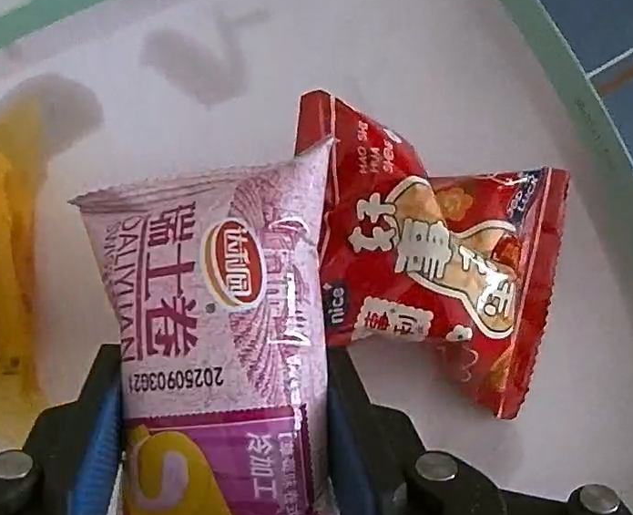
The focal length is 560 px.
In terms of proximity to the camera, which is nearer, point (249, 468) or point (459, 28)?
point (249, 468)

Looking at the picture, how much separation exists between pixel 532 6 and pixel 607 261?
0.09m

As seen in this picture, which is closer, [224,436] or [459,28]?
[224,436]

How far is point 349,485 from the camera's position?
89mm

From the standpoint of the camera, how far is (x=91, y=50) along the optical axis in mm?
189

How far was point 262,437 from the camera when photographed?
0.10m

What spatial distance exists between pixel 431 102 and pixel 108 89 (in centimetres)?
11.5

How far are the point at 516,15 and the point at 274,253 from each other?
13.0 cm

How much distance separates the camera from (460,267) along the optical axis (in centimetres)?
13.5

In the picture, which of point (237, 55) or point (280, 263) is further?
point (237, 55)

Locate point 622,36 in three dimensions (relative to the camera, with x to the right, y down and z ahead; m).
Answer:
(0.131, -0.086, 0.196)

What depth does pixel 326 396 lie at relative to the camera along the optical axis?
10.5 cm

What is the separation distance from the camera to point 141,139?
18.2cm

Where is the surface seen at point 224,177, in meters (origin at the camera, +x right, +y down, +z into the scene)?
(-0.018, -0.016, 0.111)

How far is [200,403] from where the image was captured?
97 millimetres

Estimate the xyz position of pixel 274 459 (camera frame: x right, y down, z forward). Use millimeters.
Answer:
(-6, 36, 95)

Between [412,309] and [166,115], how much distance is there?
10.9cm

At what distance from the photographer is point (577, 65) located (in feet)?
0.51

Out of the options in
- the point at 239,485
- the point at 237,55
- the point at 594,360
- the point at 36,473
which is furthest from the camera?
the point at 237,55

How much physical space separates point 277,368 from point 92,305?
3.82 inches

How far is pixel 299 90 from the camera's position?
0.19m

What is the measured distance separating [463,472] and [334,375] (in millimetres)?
34

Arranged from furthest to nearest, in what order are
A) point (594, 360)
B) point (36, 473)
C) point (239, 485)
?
point (594, 360)
point (239, 485)
point (36, 473)
